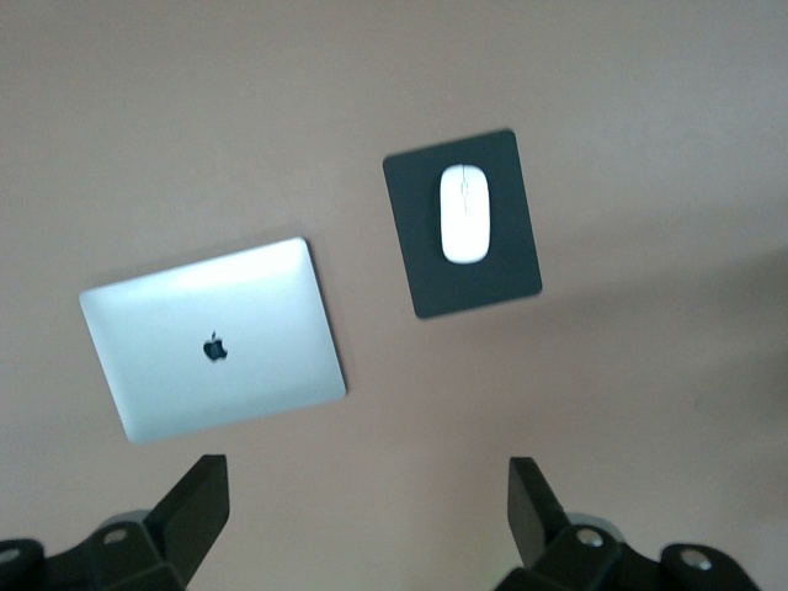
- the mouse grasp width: 59 millimeters
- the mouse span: 117 millimeters
